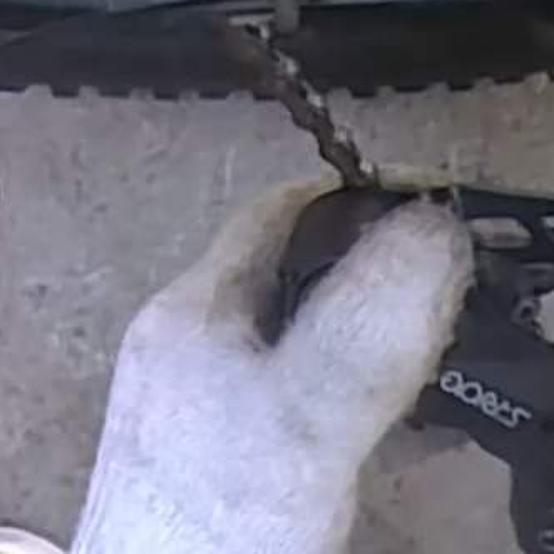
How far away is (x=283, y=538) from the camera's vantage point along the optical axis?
263 mm

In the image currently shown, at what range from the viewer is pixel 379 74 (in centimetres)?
54.3

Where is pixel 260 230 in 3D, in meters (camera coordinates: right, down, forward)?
(-0.004, -0.012, 0.315)

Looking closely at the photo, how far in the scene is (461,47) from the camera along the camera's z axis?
0.52 meters

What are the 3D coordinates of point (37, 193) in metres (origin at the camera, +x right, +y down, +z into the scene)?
(-0.114, -0.039, 0.579)

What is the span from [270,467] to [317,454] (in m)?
0.01

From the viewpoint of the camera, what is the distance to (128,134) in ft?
1.88

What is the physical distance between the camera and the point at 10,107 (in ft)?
1.91

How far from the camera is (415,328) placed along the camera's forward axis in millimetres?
252

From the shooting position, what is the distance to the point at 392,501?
1.866 ft

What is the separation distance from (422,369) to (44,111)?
36.5 cm

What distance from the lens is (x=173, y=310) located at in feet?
1.00

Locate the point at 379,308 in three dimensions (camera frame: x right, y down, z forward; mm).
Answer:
(22, 7, 251)

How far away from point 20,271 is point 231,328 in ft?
1.01

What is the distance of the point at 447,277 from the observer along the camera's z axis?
0.826ft

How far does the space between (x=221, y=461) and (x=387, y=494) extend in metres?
0.31

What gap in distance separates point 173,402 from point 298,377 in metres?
0.04

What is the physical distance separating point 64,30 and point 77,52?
0.01 metres
